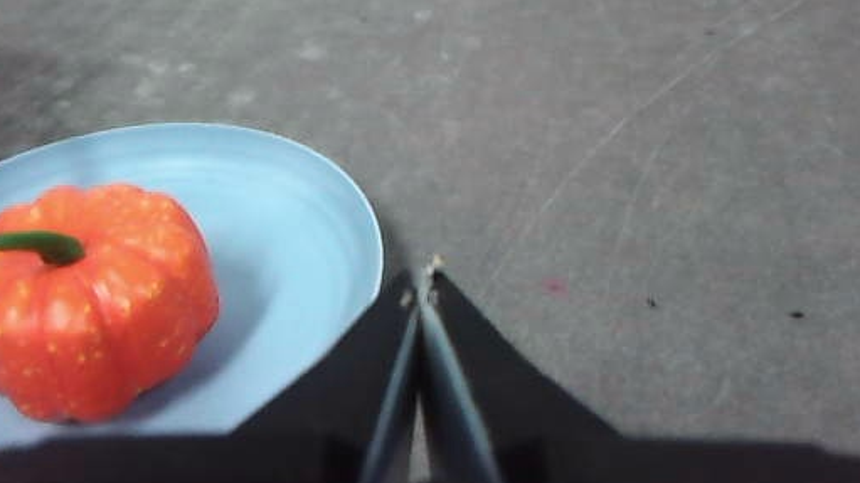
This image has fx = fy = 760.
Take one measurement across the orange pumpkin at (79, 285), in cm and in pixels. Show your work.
Physical size ~ 7.5 cm
Edge pixels: (40, 197), (130, 400)
Size in the image = sqrt((130 - 40)**2 + (400 - 197)**2) = 222 px
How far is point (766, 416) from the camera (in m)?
0.250
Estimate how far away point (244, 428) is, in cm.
7.7
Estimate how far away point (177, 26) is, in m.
0.509
